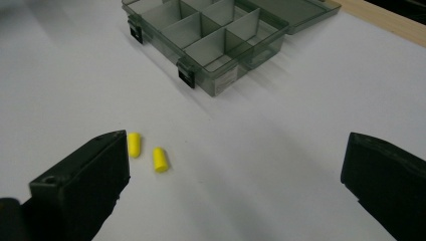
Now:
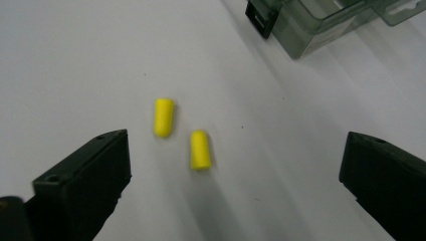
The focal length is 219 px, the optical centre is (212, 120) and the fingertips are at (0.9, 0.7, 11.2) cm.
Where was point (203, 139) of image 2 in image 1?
[160, 151]
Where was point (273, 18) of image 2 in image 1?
[191, 76]
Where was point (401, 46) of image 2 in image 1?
[275, 78]
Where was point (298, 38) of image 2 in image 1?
[209, 84]
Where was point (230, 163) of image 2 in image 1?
[181, 164]
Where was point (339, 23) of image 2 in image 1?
[227, 71]
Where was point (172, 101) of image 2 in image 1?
[138, 134]
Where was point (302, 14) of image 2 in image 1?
[204, 71]
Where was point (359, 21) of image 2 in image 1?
[244, 68]
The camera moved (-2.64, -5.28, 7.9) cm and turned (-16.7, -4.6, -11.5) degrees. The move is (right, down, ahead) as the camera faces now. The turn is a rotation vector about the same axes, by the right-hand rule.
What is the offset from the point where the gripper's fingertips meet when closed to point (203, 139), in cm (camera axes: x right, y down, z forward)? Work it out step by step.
In image 1: (160, 151)
Lens distortion: small
Corrected for the turn = (160, 151) rotated by (16.7, 4.6, 11.5) degrees = (179, 78)
Shift in y = 78 - 139 = -61 px
Pixels from centre = 78 - 120 = -42 px
Depth = (focal length × move down - pixels from centre × move ahead) / shift = (219 × (-5.28) - (-42) × 7.9) / (-61) = (-1156.32 - (-331.8)) / (-61) = -824.52 / (-61) = 13.5 cm
Right of the camera = (x - centre x) × depth / focal length = (203 - 212) × 13.5 / 219 = -0.6 cm
Down from the camera = (y - centre y) × depth / focal length = (139 - 120) × 13.5 / 219 = 1.2 cm
From the fingertips = (right, down, depth) - fingertips = (-0.6, 1.2, 13.5) - (0.9, 0.7, 11.2) = (-1.5, 0.5, 2.3) cm
Between the fingers? no
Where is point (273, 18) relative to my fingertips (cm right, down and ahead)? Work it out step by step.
In image 1: (191, 76)
Lens distortion: small
Corrected for the turn = (191, 76) rotated by (16.7, 4.6, 11.5) degrees = (224, 2)
Shift in x = 224 - 273 = -49 px
Pixels from centre = 224 - 212 = 12 px
Depth = (focal length × move right - pixels from centre × move ahead) / shift = (219 × (-2.64) - 12 × 7.9) / (-49) = (-578.16 - 94.8) / (-49) = -672.96 / (-49) = 13.7 cm
Right of the camera = (x - centre x) × depth / focal length = (273 - 212) × 13.7 / 219 = 3.8 cm
Down from the camera = (y - centre y) × depth / focal length = (18 - 120) × 13.7 / 219 = -6.4 cm
From the fingertips = (right, down, depth) - fingertips = (3.8, -6.4, 13.7) - (0.9, 0.7, 11.2) = (2.9, -7.1, 2.5) cm
Between the fingers? no
